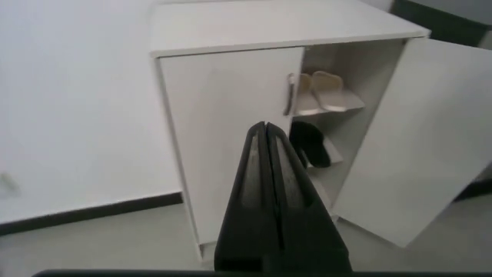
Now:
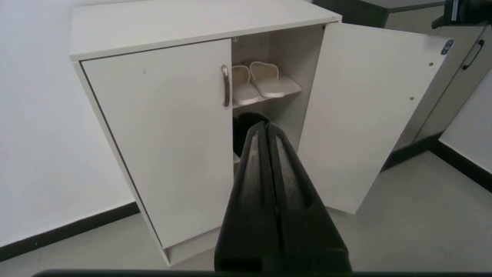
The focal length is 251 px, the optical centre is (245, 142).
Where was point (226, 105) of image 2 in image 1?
[286, 114]
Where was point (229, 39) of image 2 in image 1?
[301, 48]
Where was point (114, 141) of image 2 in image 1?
[175, 136]
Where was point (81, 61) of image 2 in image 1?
[159, 58]
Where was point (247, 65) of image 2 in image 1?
[310, 74]
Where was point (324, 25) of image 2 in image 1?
[405, 39]
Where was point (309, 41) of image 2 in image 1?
[384, 55]
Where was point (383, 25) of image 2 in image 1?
[478, 44]
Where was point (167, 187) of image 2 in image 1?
[215, 186]
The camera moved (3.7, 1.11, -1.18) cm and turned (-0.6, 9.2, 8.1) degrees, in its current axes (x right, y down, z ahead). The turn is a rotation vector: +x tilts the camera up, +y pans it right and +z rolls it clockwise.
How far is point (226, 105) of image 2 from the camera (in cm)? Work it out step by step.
Match in image 1: (286, 114)
Lens distortion: small
With the camera's turn undone = (286, 114) rotated by (0.6, -9.2, -8.1) degrees = (241, 109)
Disparity in x = 241 − 226 = 15 px
Pixels from centre = 241 − 245 = -4 px
Depth = (focal length × move right − pixels from centre × move ahead) / disparity = (251 × 3.7 − (-4) × (-1.18)) / 15 = (928.7 − 4.72) / 15 = 923.98 / 15 = 61.6 cm
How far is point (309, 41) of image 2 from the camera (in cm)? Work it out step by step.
Match in image 1: (384, 55)
Lens distortion: small
With the camera's turn undone = (384, 55) rotated by (0.6, -9.2, -8.1) degrees = (323, 43)
Disparity in x = 323 − 309 = 14 px
Pixels from centre = 323 − 245 = 78 px
Depth = (focal length × move right − pixels from centre × move ahead) / disparity = (251 × 3.7 − 78 × (-1.18)) / 14 = (928.7 − (-92.04)) / 14 = 1020.74 / 14 = 72.9 cm
